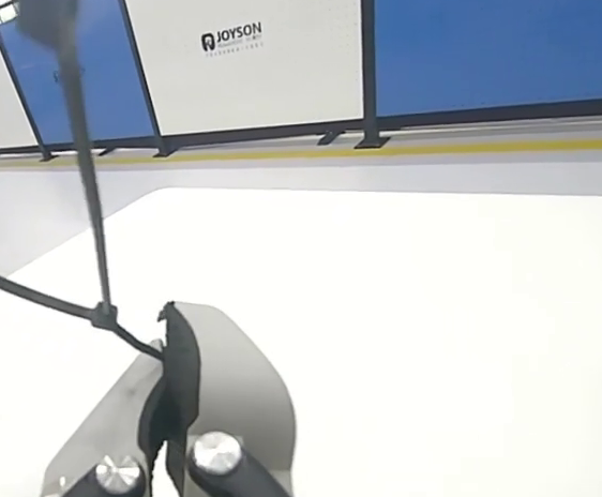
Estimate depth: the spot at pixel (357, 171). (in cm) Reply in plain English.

Depth: 228 centimetres.

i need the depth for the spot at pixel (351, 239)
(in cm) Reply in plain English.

I'd estimate 48 centimetres.

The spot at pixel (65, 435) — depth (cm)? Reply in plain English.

28 centimetres, roughly.

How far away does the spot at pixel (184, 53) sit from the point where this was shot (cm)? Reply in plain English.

Looks like 275 centimetres.

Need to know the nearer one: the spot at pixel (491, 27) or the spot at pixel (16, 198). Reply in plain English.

It's the spot at pixel (491, 27).

